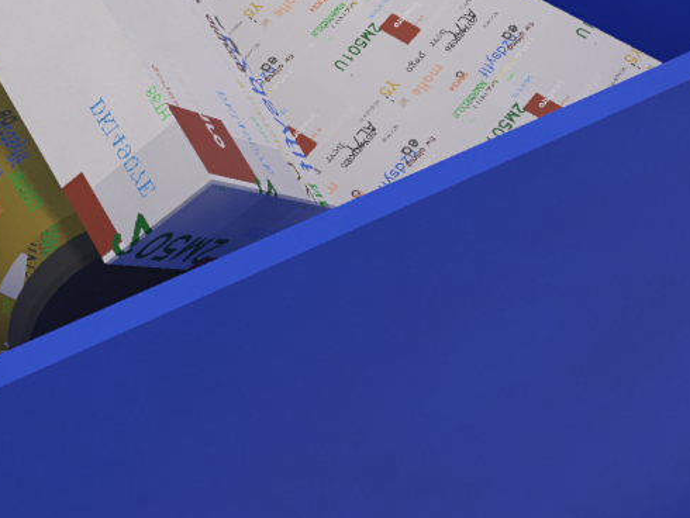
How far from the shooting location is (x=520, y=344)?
401 millimetres

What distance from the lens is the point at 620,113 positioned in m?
0.367

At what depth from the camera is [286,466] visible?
0.376 meters

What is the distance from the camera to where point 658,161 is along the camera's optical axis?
1.268 ft

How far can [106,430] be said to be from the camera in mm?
332

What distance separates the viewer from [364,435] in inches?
15.22

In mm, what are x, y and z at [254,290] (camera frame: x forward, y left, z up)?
(332, 23, -8)

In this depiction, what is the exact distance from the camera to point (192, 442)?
0.351m

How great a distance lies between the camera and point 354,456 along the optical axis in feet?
1.279

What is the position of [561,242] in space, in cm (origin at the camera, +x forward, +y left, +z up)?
(38.4, -6.2, 0.5)

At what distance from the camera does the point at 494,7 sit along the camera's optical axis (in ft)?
1.688
